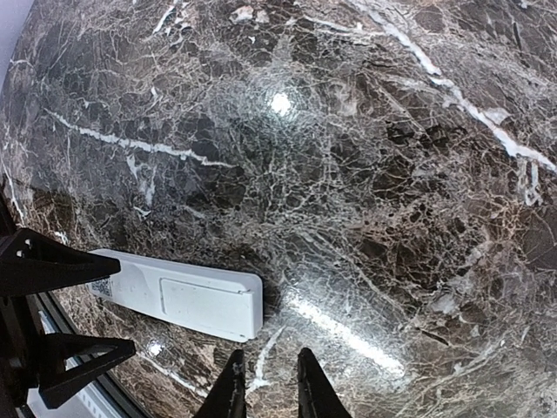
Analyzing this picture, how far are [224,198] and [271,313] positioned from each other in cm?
7.2

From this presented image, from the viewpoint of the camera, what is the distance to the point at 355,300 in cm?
14.5

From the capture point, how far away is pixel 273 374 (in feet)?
0.546

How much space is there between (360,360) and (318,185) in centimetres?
9.8

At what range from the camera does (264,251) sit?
0.163m

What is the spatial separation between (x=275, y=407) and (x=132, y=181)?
18.8 cm

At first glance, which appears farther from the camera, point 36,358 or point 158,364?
point 158,364

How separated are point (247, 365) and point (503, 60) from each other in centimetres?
22.9

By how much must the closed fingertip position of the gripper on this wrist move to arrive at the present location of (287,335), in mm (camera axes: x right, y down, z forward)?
(10, 20, 68)

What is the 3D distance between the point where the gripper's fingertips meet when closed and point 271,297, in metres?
0.070

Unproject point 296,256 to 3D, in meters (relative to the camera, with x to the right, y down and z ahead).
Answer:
(0.014, 0.025, 0.156)

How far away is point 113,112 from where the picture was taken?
0.690 ft

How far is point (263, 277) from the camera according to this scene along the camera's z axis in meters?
0.165

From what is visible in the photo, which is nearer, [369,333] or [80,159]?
[369,333]

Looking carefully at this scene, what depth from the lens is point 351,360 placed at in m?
0.147

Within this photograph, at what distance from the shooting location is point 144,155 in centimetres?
19.7

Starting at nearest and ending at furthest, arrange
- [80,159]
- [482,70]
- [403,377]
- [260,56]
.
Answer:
[482,70], [403,377], [260,56], [80,159]

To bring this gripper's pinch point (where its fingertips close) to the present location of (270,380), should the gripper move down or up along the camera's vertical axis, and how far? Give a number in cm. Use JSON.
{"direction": "down", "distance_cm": 5.5}

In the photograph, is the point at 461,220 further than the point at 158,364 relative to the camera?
No

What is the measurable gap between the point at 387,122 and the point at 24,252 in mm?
223

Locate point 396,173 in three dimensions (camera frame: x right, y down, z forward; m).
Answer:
(0.060, -0.017, 0.133)

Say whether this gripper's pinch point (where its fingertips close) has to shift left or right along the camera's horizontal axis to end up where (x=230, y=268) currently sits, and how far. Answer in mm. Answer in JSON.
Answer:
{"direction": "left", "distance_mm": 24}

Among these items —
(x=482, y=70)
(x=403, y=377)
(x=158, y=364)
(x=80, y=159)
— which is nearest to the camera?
(x=482, y=70)

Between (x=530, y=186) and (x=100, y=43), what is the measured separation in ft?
1.112

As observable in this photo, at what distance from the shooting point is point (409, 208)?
0.132 m

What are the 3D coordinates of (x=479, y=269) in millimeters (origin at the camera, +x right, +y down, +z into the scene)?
(101, 29, 118)

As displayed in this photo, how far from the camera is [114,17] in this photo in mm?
211
